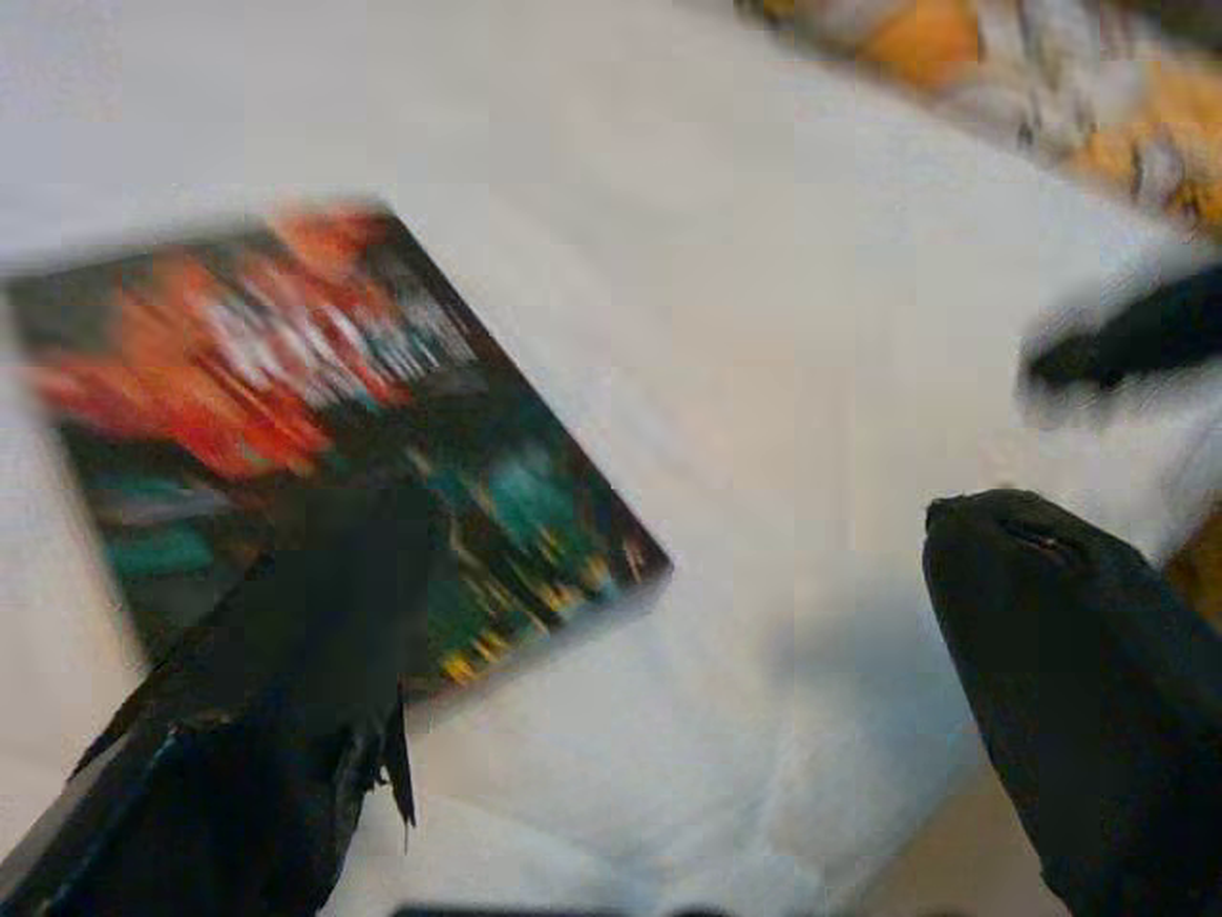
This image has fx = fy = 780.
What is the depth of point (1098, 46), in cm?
79.1
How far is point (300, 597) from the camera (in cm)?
6.9
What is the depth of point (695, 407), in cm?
31.5
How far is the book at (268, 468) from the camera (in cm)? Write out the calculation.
True size ≈ 13.6 cm
Edges: (100, 541), (512, 363)
Apparent size = √((512 − 100)² + (541 − 363)²) = 449 px
Distance = focal length × true size ÷ apparent size = 780 × 13.6 ÷ 449 = 23.6 cm
